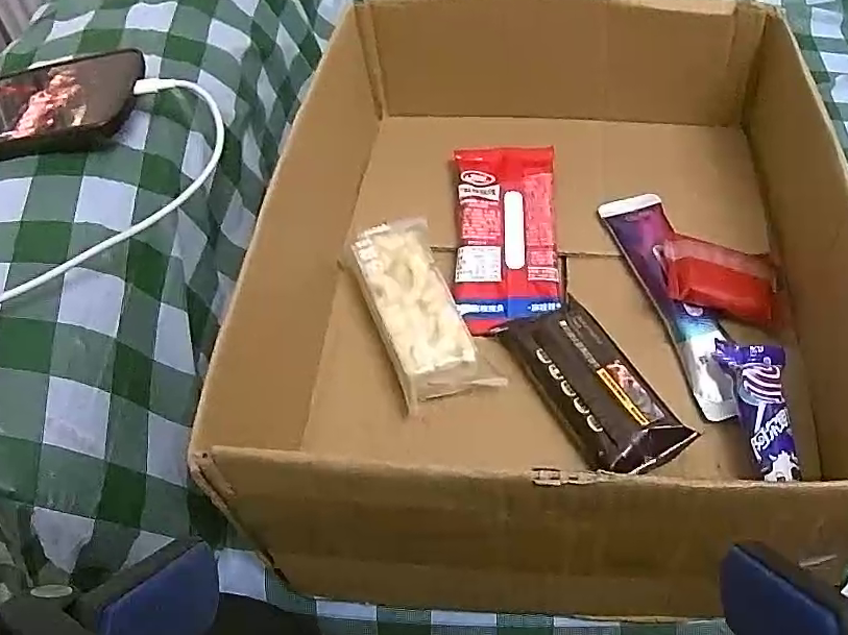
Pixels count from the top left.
If the camera can't move and both are equally far away, which of the cardboard box seen at x=464, y=501 or the red wafer pack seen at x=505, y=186 would need a more telephoto setting to fill the picture?

the red wafer pack

Would a positive result for the width of the red wafer pack minus the width of the cardboard box seen at x=464, y=501 indicate a calculation mistake?

yes

